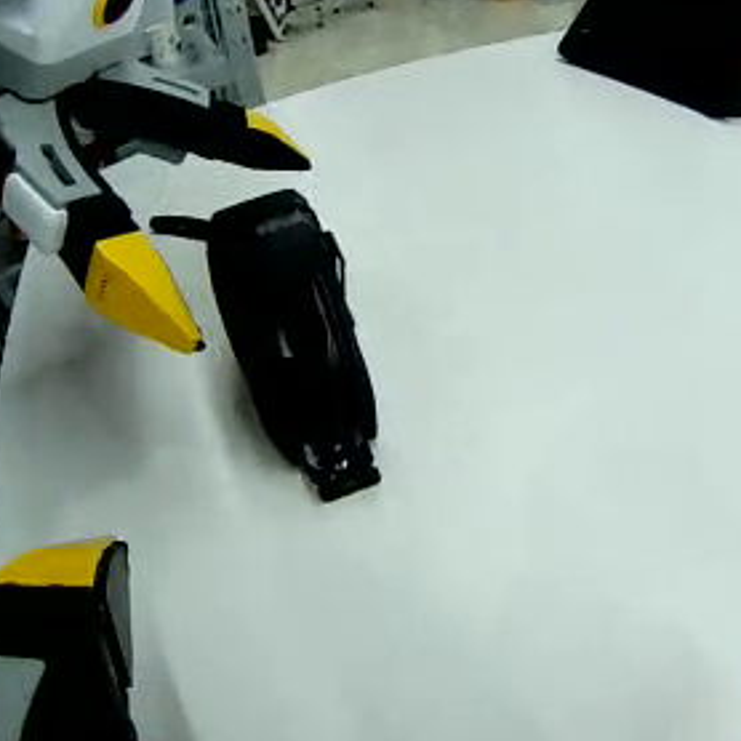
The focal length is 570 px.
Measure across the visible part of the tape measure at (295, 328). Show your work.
Actual size: about 11.3 cm
Opposite edges: (229, 205), (377, 480)
Apparent size = sqrt((377 - 229)^2 + (480 - 205)^2) = 312 px
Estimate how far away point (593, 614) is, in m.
0.151
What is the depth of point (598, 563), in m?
0.164
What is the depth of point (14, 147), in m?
0.158
